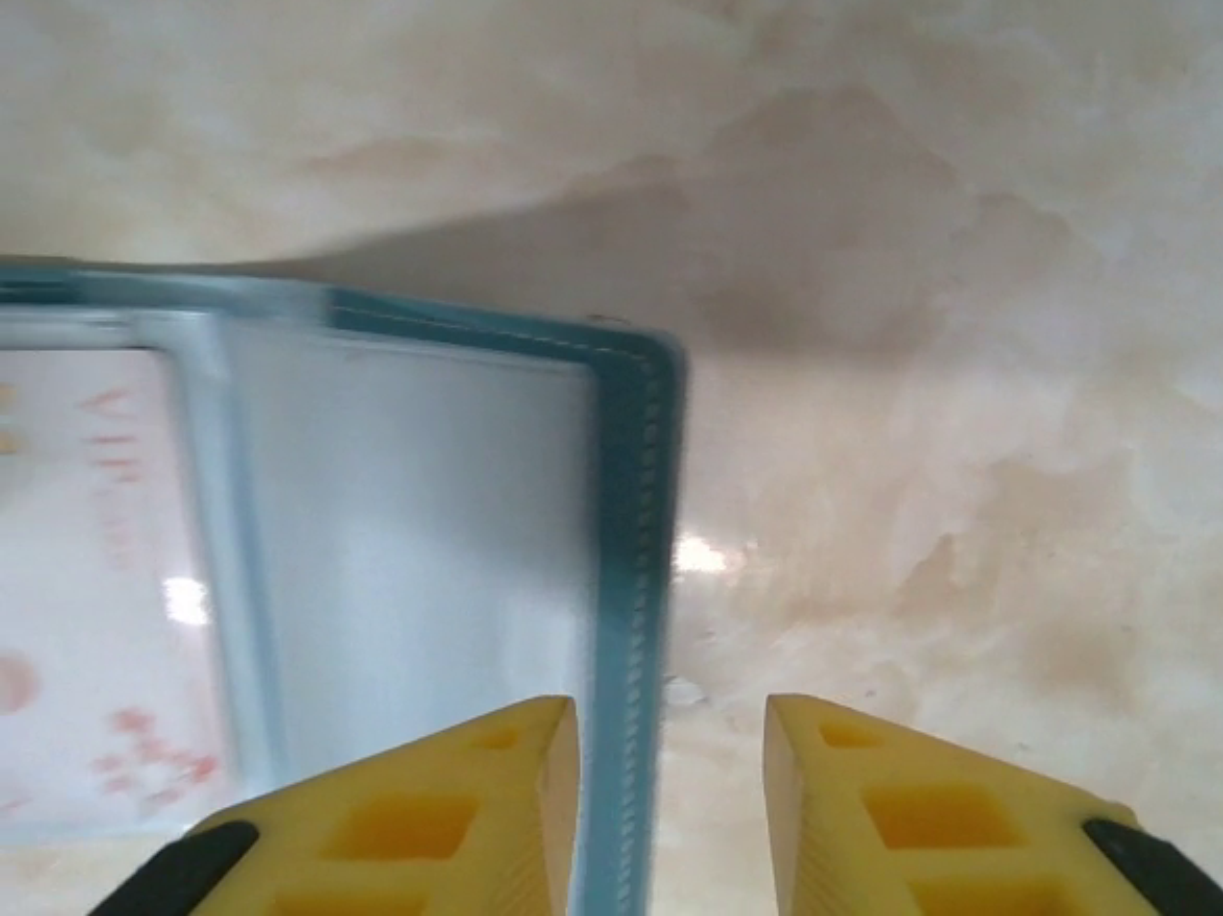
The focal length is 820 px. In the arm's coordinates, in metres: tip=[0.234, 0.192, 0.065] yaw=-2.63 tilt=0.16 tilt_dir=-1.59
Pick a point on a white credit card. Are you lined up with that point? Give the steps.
White credit card: at (113, 729)
Where the gripper would land: (643, 522)
Gap right in the image ≈ -0.090 m
Gap up in the image ≈ -0.028 m
Image right, in the arm's axes = (cos(yaw), sin(yaw)) = (cos(-2.63), sin(-2.63)) = (-0.872, -0.490)
Image up, in the arm's axes = (-sin(yaw), cos(yaw)) = (0.490, -0.872)
Move = gap right · image right + gap up · image up = -0.090 · (-0.872, -0.490) + (-0.028) · (0.490, -0.872) = (0.065, 0.069) m
Target = tip + move = (0.234, 0.192) + (0.065, 0.069) = (0.299, 0.261) m
Distance to move = √(0.065² + 0.069²) = 0.095 m
Lined up (within 0.02 m)? 0.095 ≥ 0.02, so no
